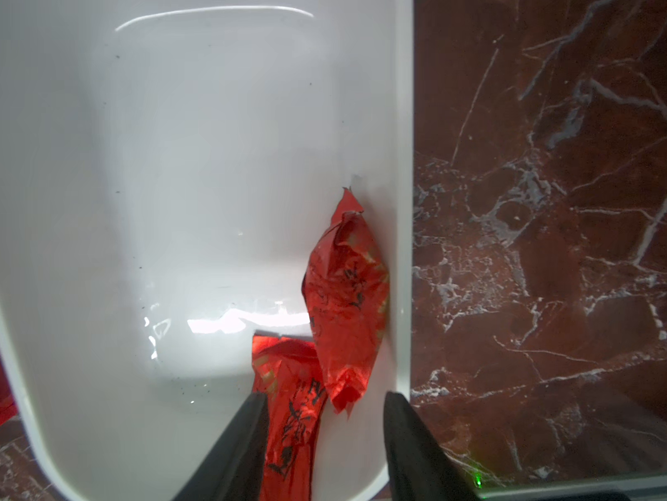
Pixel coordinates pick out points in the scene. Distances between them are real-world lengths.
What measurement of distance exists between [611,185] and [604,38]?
7.6cm

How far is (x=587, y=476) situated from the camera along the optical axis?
0.722 ft

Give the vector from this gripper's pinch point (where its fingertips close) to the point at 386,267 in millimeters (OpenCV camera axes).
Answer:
(25, -43, 25)

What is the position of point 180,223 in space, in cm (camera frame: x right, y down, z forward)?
(-9.1, -1.5, 16.4)

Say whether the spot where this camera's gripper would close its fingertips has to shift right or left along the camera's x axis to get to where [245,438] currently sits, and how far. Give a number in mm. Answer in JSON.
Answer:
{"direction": "left", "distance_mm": 20}

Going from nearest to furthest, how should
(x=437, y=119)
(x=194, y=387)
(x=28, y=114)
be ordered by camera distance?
1. (x=28, y=114)
2. (x=437, y=119)
3. (x=194, y=387)

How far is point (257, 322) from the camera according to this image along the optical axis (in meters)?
0.179

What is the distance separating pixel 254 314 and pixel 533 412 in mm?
206

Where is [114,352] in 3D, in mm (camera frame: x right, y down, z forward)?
(-125, 54, 157)

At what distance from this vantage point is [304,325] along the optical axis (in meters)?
0.181

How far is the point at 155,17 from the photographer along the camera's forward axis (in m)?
0.141

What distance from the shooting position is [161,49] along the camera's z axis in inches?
5.67

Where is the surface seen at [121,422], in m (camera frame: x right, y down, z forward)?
(-0.119, 0.090, 0.154)

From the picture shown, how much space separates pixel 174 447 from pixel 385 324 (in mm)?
148

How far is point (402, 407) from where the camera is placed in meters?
0.085

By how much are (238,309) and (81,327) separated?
0.077 metres

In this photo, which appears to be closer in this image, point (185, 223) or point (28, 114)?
point (28, 114)

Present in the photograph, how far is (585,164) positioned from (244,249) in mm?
208

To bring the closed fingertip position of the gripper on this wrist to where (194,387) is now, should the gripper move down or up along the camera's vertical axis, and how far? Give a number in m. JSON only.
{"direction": "down", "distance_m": 0.037}

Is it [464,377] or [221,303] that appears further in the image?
[464,377]

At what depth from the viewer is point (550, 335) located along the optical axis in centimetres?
19.3

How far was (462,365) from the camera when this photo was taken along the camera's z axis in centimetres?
19.6

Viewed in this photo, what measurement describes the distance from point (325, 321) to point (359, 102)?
11.1 cm

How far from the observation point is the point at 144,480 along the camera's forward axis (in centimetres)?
14.5

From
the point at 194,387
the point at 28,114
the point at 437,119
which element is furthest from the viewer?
the point at 194,387

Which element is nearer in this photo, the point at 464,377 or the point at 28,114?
the point at 28,114

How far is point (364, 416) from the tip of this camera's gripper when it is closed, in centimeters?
6.4
